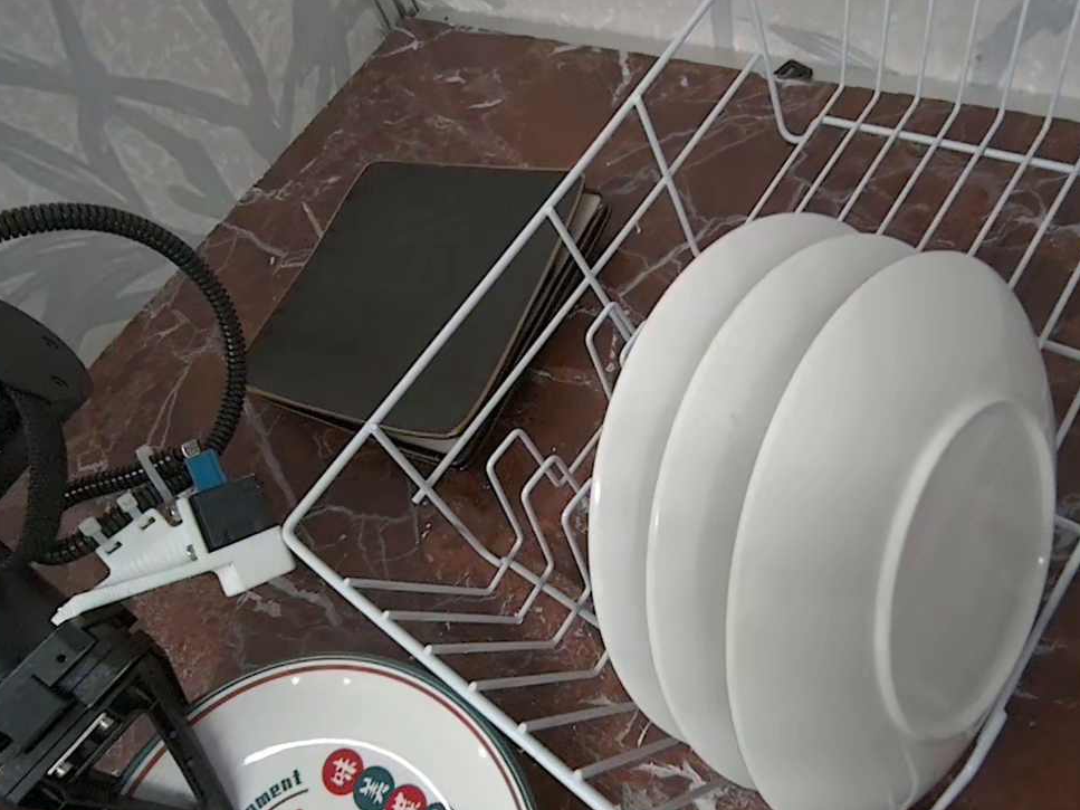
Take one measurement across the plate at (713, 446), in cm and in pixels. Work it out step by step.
True size ≈ 15.4 cm
Edges: (678, 723), (819, 244)
Size in the image = √((819 - 678)² + (723 - 244)²) = 499 px
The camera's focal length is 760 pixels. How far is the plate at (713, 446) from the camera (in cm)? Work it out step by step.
Distance from the camera = focal length · true size / size in the image = 760 · 15.4 / 499 = 23.5 cm
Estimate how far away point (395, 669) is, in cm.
35.3
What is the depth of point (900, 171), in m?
0.48
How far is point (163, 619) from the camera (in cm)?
49.4
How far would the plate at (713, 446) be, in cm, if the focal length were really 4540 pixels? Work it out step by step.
Distance from the camera = focal length · true size / size in the image = 4540 · 15.4 / 499 = 140.1 cm
